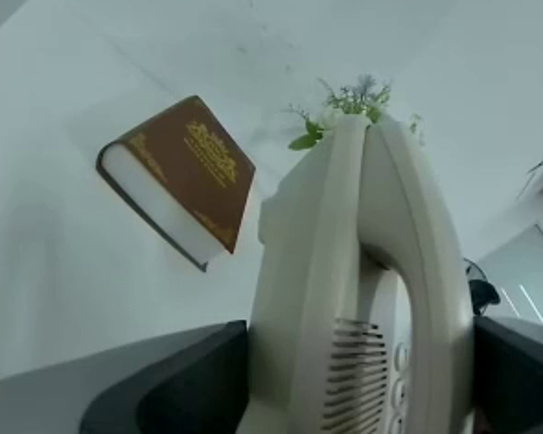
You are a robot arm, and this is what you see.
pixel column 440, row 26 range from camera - 41.6 cm
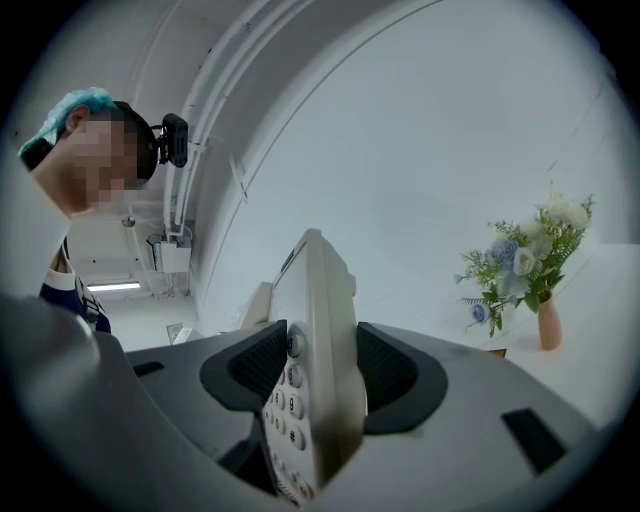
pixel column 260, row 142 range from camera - 102.7 cm
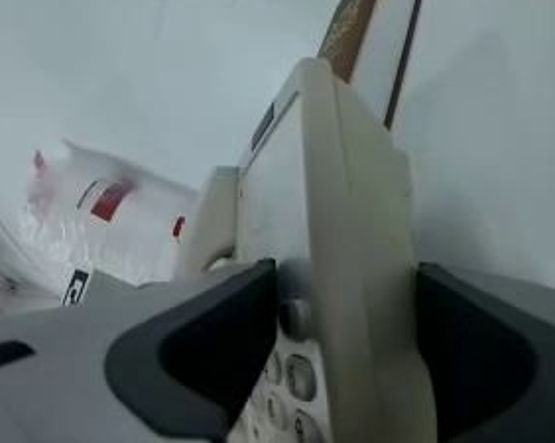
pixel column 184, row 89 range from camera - 56.7 cm
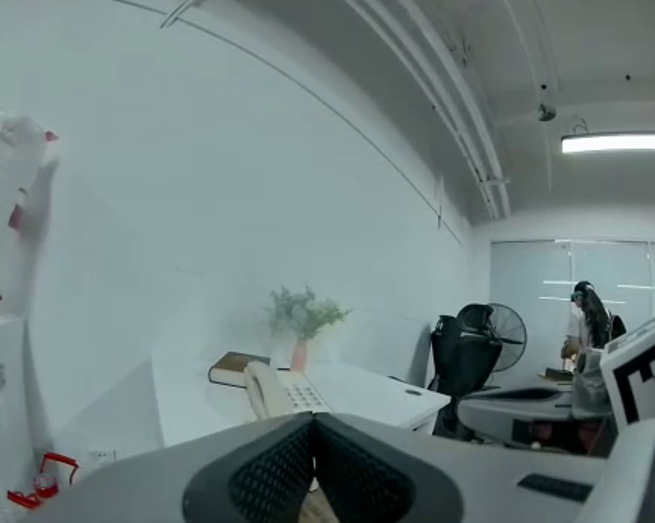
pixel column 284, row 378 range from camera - 50.0 cm
